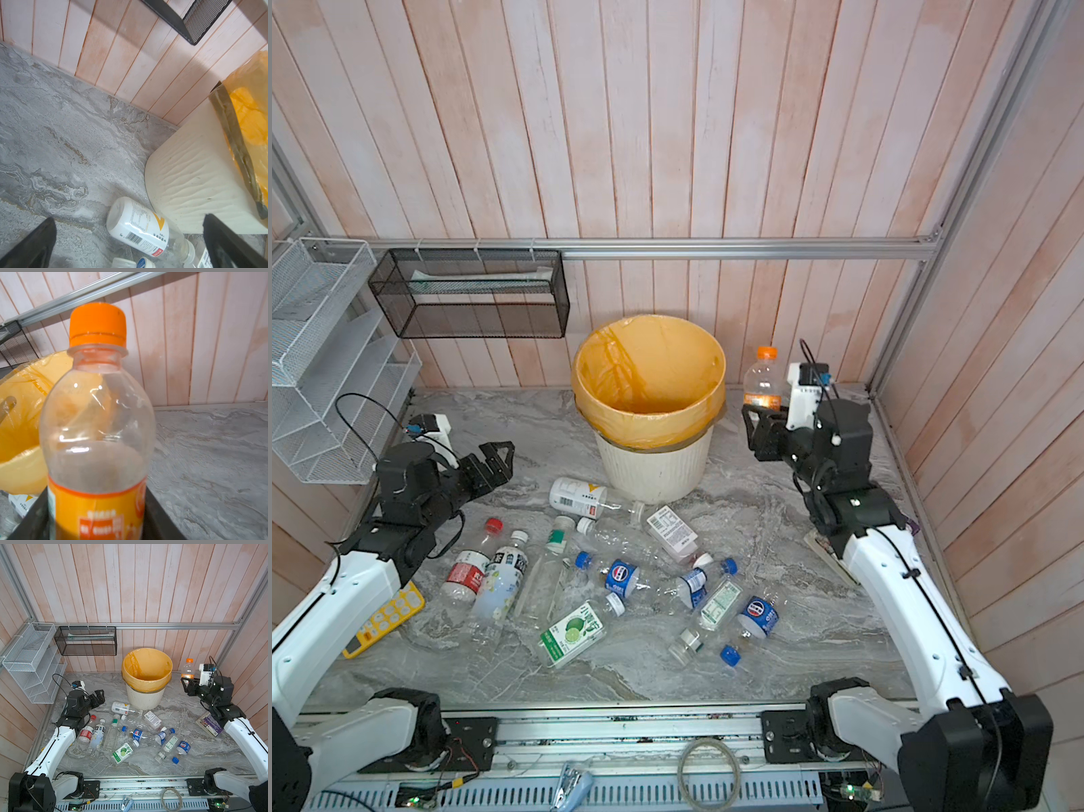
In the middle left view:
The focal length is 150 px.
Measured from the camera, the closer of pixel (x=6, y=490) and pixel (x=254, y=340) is pixel (x=6, y=490).
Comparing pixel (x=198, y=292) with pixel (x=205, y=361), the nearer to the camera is pixel (x=198, y=292).
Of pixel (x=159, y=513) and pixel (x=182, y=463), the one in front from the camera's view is pixel (x=159, y=513).
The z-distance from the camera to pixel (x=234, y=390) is 53.4 centimetres.
